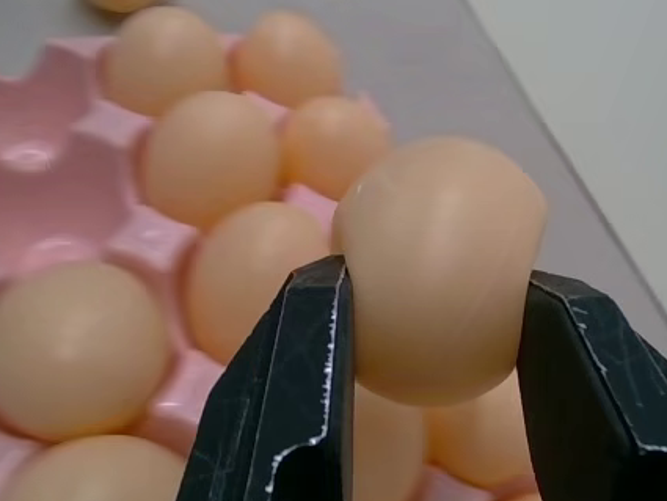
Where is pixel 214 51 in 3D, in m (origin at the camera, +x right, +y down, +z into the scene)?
(-0.042, -0.071, 0.224)

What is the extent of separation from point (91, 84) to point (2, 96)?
29 mm

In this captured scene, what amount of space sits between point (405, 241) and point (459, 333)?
1.5cm

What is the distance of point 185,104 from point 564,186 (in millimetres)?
186

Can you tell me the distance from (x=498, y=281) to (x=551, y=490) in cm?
2.8

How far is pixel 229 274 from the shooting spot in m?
0.166

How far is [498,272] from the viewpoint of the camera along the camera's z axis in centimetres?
8.7

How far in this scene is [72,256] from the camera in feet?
0.657

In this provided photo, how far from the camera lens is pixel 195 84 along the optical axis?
21.7 centimetres

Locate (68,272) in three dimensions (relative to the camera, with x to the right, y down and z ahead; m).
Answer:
(-0.064, 0.005, 0.157)

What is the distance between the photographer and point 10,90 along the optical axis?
8.48 inches

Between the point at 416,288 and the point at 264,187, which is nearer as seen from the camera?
the point at 416,288

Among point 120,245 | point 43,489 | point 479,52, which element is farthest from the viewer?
point 479,52

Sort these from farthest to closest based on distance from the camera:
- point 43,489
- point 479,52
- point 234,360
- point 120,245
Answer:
point 479,52, point 120,245, point 43,489, point 234,360

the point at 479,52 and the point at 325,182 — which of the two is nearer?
the point at 325,182

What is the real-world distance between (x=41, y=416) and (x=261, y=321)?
8.3 centimetres

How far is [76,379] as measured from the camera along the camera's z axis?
5.35 inches

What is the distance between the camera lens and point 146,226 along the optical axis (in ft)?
0.578

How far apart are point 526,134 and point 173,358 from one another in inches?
8.88

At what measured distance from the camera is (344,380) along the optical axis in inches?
2.65

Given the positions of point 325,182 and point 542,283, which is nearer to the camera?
point 542,283

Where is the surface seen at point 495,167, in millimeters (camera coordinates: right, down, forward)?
(26, -13, 97)

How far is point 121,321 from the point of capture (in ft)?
0.489
